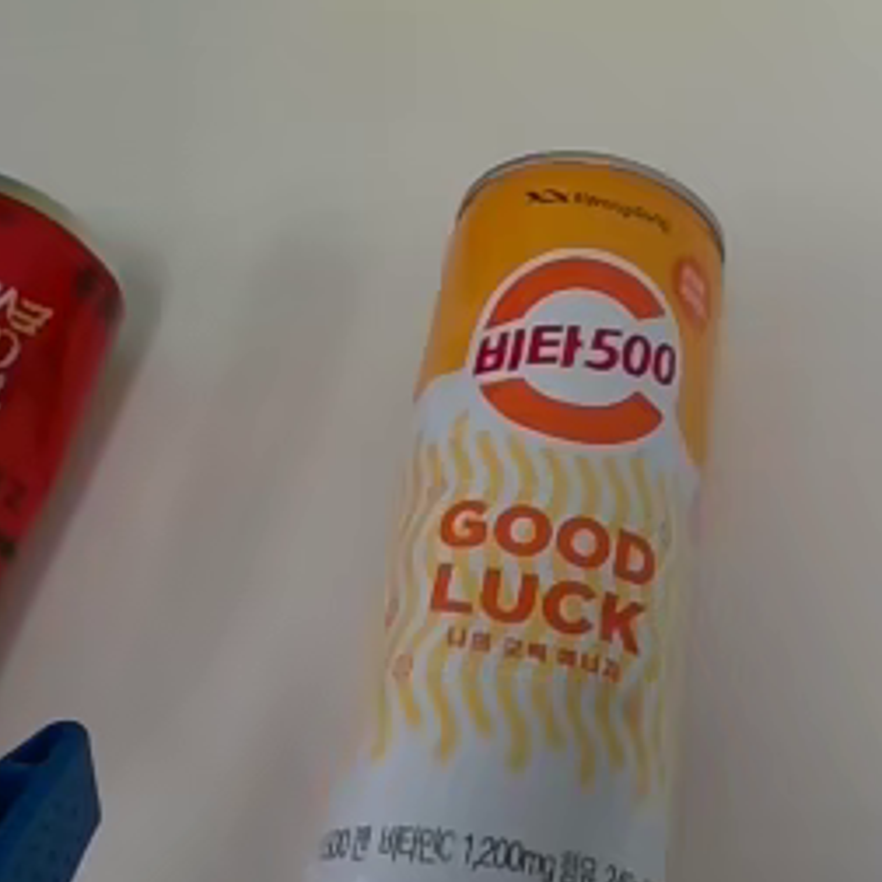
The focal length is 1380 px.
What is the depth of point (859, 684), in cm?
24.2
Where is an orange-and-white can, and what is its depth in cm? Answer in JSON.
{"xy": [512, 771], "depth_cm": 18.3}
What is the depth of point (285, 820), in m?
0.233
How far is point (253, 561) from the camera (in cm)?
26.0
